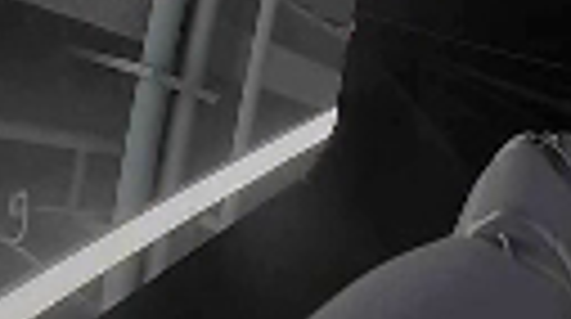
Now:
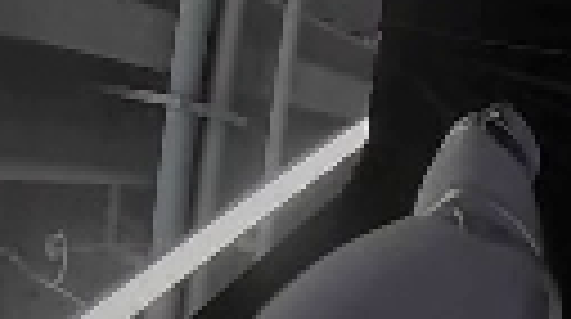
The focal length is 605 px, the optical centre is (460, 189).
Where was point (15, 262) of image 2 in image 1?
out of view
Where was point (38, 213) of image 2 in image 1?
[2, 170]
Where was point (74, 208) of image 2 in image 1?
[38, 169]
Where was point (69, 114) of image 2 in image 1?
[40, 73]
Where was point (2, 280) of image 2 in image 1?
out of view
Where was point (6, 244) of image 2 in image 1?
out of view
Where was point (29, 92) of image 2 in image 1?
[1, 46]
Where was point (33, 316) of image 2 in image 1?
out of view
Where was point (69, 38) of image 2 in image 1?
out of view
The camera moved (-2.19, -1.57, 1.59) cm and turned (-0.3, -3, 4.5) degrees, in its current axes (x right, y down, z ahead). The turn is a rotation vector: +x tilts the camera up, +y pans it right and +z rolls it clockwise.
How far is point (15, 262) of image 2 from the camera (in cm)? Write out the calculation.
Match in image 1: out of view, so can't triangulate
Depth ≈ 222.0 cm
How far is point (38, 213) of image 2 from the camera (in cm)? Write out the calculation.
Match in image 1: (2, 170)
Lens distortion: too large to triangulate
Depth ≈ 225.6 cm
